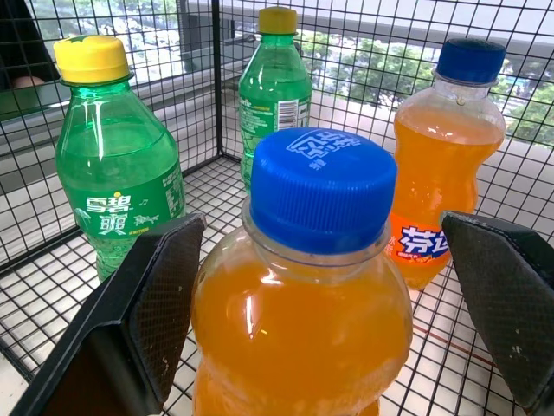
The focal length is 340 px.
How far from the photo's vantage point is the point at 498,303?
2.96 inches

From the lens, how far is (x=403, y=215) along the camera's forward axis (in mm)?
209

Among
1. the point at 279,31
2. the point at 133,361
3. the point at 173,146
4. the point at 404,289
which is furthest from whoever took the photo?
the point at 279,31

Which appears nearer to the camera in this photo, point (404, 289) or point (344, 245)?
point (344, 245)

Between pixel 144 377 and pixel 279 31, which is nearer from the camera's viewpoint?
pixel 144 377

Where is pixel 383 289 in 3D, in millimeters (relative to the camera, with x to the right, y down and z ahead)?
(26, 20, 80)

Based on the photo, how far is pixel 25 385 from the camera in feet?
0.607

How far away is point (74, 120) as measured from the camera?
0.515 feet

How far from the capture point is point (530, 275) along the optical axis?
65mm

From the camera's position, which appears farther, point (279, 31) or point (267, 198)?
point (279, 31)

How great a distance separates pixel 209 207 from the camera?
1.068ft

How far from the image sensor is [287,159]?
6.3 centimetres

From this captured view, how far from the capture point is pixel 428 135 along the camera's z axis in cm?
18.2

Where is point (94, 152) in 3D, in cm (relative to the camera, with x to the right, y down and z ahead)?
(-8.3, -2.5, 15.8)

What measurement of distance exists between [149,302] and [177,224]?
0.027m

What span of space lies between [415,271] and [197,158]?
10.87 inches

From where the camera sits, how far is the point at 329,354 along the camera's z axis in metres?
0.073

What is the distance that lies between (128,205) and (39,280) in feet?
0.443

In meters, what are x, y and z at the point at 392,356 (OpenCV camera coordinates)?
(0.029, 0.036, 0.081)

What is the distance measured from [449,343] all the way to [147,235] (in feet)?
0.730

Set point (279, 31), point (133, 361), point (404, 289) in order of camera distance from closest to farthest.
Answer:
point (133, 361)
point (404, 289)
point (279, 31)

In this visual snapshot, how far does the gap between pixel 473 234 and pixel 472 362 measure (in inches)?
6.93

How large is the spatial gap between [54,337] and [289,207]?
0.720 ft
